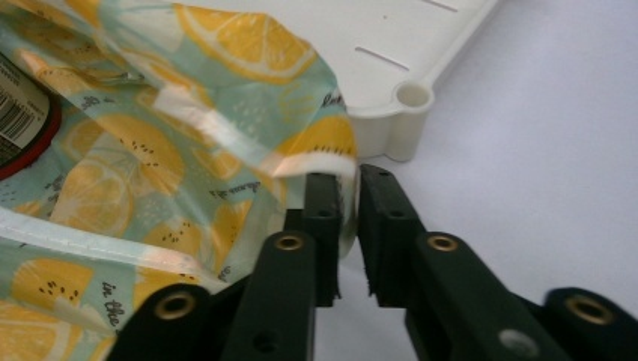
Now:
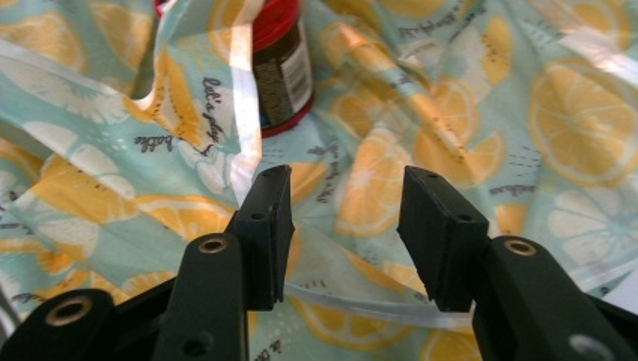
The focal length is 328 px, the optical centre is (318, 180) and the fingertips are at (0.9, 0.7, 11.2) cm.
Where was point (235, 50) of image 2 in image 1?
out of view
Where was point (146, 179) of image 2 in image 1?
out of view
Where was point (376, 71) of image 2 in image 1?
[66, 96]
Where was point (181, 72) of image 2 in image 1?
out of view
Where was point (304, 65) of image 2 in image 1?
[9, 96]
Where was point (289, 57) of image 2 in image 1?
out of view
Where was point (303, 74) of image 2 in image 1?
[9, 106]
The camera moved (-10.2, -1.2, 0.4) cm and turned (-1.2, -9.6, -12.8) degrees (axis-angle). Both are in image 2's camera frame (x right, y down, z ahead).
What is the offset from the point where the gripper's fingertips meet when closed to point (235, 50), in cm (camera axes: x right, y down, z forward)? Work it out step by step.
Match in image 1: out of view, so can't triangulate
Depth ≈ 13.0 cm
Right of the camera = (x − centre x) × depth / focal length = (235 − 318) × 13.0 / 328 = -3.3 cm
Down from the camera = (y − centre y) × depth / focal length = (50 − 180) × 13.0 / 328 = -5.2 cm
Offset = (right, down, depth) − fingertips = (-3.3, -5.2, 13.0) − (0.9, 0.7, 11.2) = (-4.2, -5.9, 1.8) cm
Between the fingers? no
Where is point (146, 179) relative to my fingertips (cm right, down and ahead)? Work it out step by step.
Match in image 1: out of view, so can't triangulate
Depth ≈ 14.4 cm
Right of the camera = (x − centre x) × depth / focal length = (146 − 318) × 14.4 / 328 = -7.6 cm
Down from the camera = (y − centre y) × depth / focal length = (179 − 180) × 14.4 / 328 = 0.0 cm
Offset = (right, down, depth) − fingertips = (-7.6, 0.0, 14.4) − (0.9, 0.7, 11.2) = (-8.5, -0.7, 3.2) cm
Between the fingers? no
